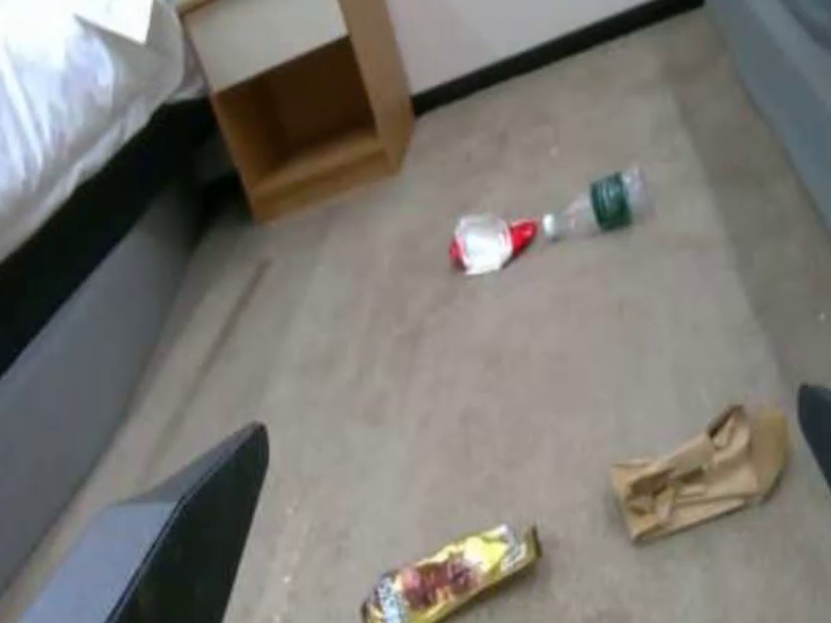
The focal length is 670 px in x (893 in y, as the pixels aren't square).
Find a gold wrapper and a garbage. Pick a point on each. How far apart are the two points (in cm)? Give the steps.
Gold wrapper: pixel (426, 591), depth ≈ 71.9 cm
Garbage: pixel (724, 468), depth ≈ 66.3 cm
Gap in the image plane ≈ 31.9 cm
Depth gap = 71.9 − 66.3 = 5.6 cm
Straight-line distance = √(gap in the image plane² + depth gap²) = √(31.9² + 5.6²) = 32.4 cm
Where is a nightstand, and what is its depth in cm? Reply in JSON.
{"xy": [294, 41], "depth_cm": 156.7}
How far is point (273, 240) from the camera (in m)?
1.665
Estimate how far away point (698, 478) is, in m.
0.673
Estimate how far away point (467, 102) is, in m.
1.884
